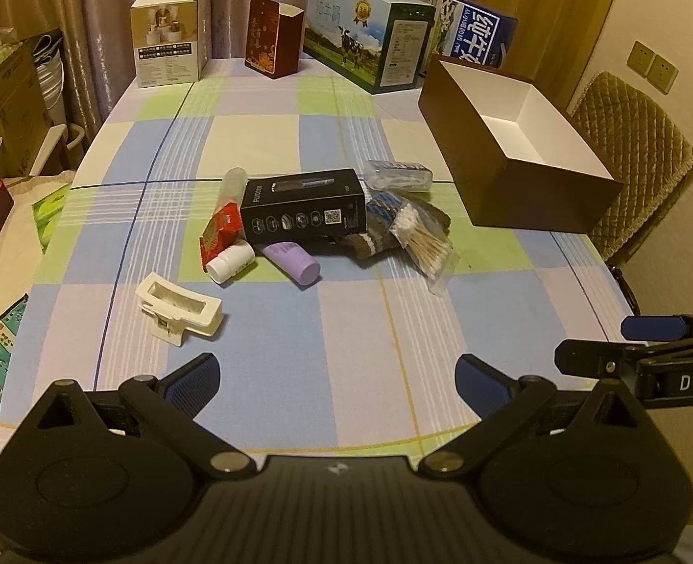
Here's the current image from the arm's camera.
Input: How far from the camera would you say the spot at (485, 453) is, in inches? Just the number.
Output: 2.5
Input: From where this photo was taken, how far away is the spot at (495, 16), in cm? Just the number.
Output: 53.9
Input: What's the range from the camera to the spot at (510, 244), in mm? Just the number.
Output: 463
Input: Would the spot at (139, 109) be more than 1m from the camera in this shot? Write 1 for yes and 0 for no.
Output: 0
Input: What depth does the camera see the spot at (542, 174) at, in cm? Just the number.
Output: 39.9
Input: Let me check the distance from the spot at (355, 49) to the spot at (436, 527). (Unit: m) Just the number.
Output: 0.766
